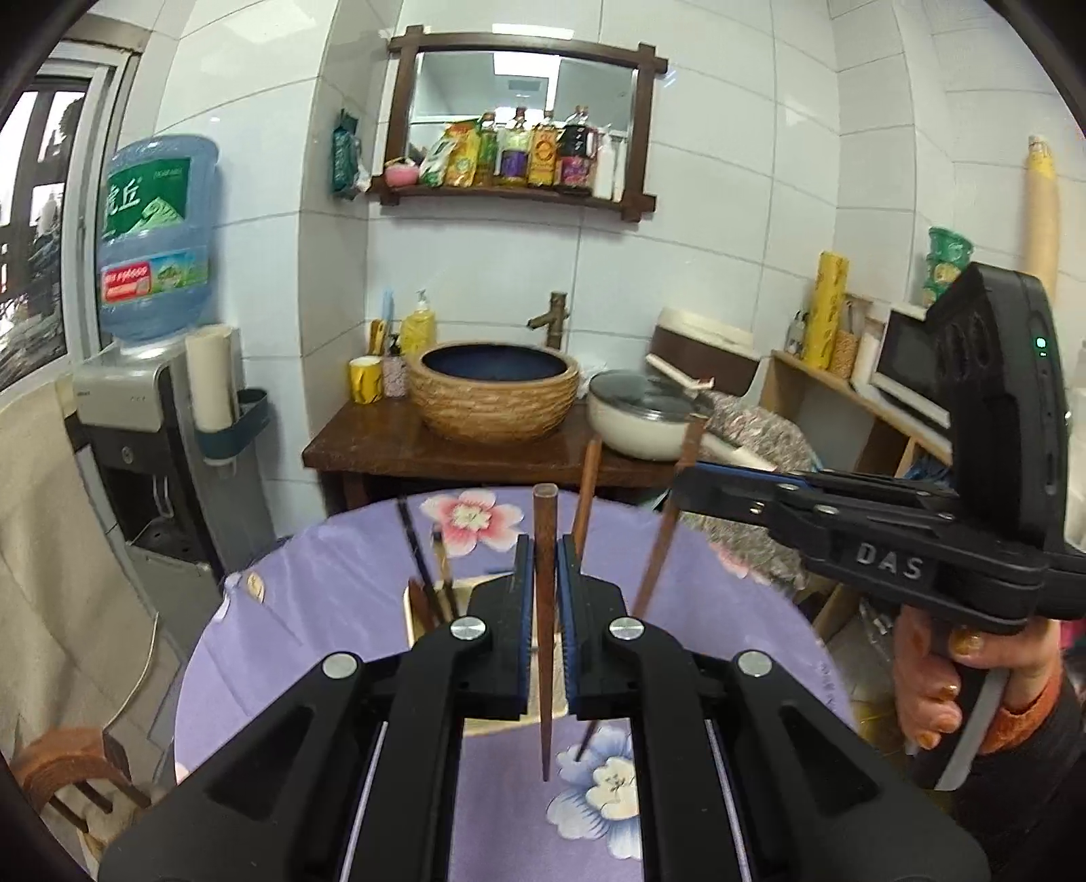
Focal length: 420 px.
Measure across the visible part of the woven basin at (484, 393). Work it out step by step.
True span ≈ 34.0 cm
Opposite edges: (410, 386), (572, 400)
Span in pixels = √((572 - 410)² + (400 - 386)²) = 163 px
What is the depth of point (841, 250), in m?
1.025
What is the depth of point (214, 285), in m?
0.633
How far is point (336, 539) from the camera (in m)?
0.522
